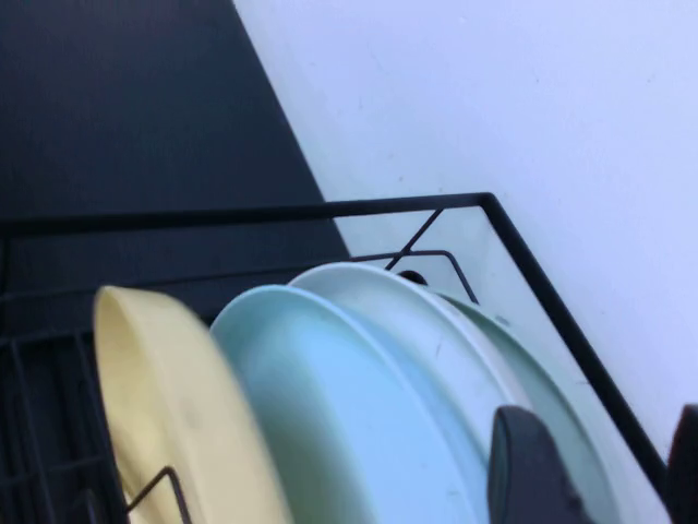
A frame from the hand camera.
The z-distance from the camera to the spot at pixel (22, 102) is 0.410 m.
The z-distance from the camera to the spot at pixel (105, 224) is 0.266 m.
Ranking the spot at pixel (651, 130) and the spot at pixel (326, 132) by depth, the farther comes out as the spot at pixel (326, 132).
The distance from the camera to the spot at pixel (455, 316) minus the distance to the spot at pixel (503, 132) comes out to -0.160 m.
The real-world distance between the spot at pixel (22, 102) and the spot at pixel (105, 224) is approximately 0.196 m.
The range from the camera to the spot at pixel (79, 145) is 0.409 m.
